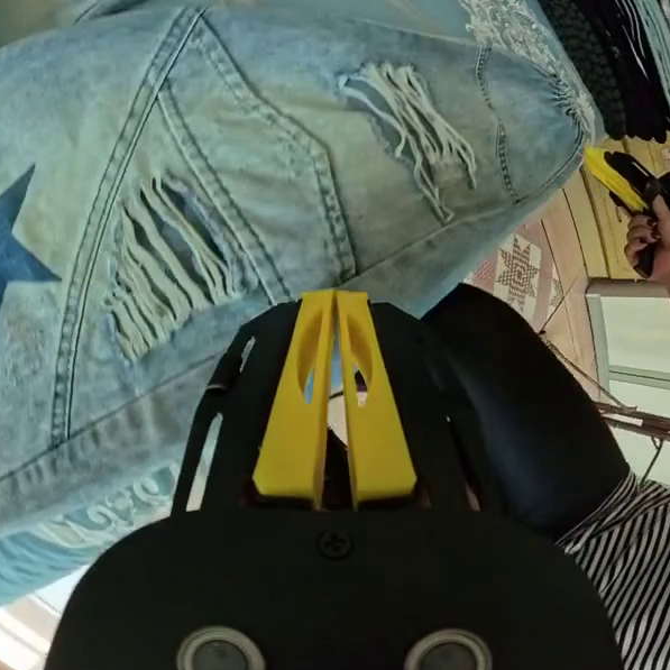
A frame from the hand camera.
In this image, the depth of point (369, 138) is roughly 20.9 cm.
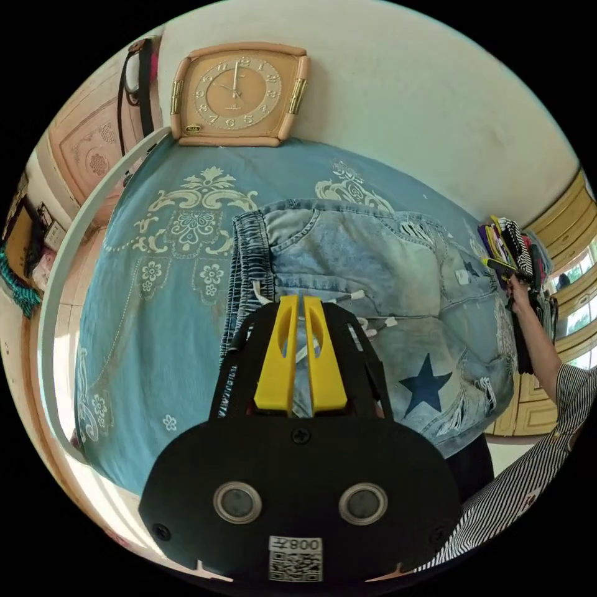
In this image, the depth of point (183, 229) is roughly 30.1 cm.
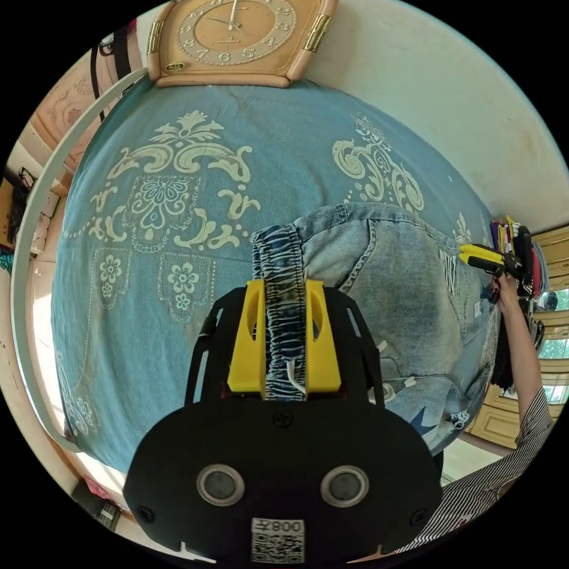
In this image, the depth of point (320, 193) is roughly 26.6 cm.
